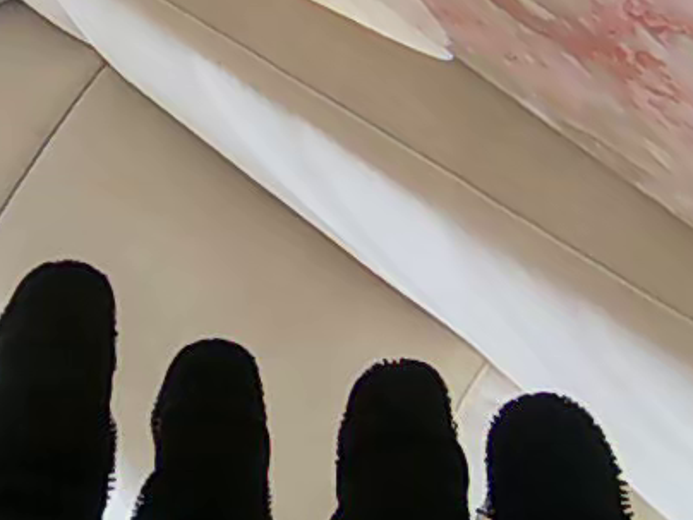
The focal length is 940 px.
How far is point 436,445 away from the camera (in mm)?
135

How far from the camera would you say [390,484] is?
0.129 m

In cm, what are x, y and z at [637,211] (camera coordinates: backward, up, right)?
(-57.7, 2.9, 15.8)

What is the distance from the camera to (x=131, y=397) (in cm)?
61.3

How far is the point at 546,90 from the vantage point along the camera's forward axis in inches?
21.69

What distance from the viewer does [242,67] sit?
670 mm

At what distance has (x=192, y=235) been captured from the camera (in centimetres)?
64.7

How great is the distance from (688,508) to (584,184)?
18.5cm

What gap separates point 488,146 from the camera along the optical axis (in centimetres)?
61.5

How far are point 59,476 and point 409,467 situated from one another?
0.050 metres

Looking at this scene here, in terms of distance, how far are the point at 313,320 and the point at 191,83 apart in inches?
8.12

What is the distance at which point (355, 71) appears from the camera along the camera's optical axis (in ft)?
2.166

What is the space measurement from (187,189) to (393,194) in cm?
14.9

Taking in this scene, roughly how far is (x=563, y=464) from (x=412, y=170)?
19.36 inches

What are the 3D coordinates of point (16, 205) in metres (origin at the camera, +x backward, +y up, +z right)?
(-0.693, 0.042, -0.256)

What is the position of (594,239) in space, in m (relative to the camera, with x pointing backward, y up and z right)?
(-0.578, 0.013, 0.136)

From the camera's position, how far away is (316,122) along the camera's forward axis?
0.648m
